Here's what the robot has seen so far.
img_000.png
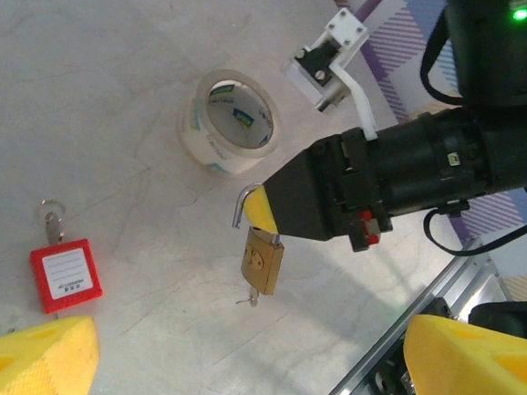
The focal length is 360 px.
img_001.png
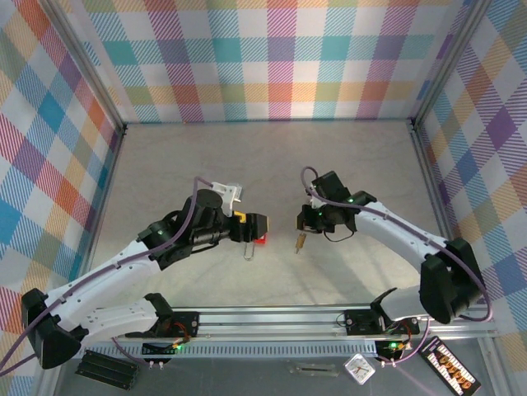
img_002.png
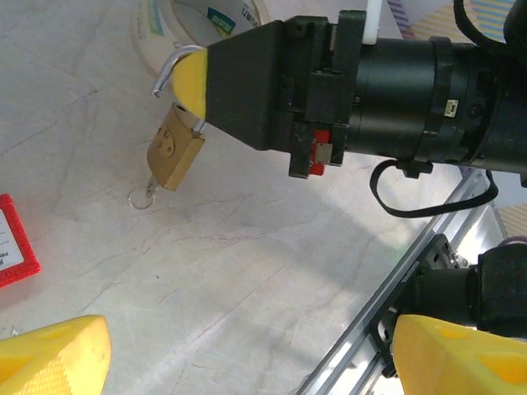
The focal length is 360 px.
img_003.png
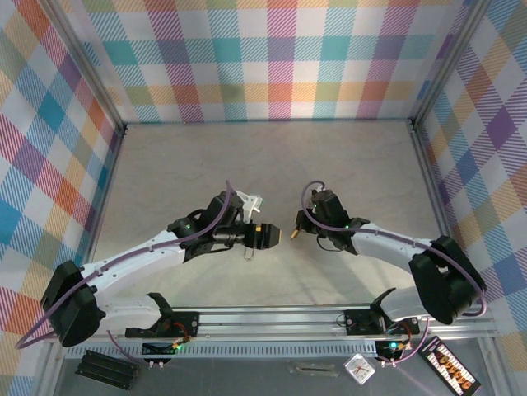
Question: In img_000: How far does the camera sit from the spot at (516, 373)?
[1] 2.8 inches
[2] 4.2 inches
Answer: 1

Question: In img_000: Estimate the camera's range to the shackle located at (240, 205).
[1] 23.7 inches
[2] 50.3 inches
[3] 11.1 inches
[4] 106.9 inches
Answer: 3

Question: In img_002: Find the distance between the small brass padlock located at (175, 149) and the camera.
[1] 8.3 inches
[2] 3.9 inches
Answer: 1

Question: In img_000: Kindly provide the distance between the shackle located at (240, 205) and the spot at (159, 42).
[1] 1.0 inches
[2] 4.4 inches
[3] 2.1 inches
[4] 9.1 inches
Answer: 4

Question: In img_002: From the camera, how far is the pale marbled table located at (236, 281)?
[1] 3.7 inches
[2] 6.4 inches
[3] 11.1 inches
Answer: 3

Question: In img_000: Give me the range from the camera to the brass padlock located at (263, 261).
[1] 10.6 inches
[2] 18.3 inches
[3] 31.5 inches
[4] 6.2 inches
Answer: 1

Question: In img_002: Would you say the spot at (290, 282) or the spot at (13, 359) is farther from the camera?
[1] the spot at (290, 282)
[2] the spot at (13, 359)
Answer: 1

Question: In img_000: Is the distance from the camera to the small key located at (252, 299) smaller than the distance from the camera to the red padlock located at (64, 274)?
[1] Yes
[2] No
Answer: 2

